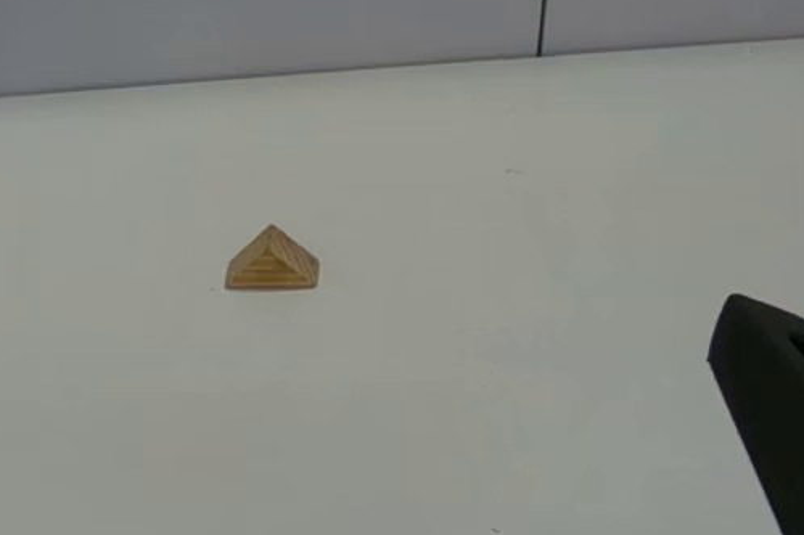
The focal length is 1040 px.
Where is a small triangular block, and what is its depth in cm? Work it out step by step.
Position in the image: (274, 259)
Edge pixels: (231, 259), (315, 257)
Apparent span = √((315 − 231)² + (259 − 257)²) = 84 px
Physical span ≈ 4.4 cm
Distance from the camera = focal length × physical span / apparent span = 1040 × 4.4 / 84 = 54.5 cm
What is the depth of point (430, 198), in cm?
59.6
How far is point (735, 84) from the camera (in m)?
0.68
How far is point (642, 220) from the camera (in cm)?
56.4
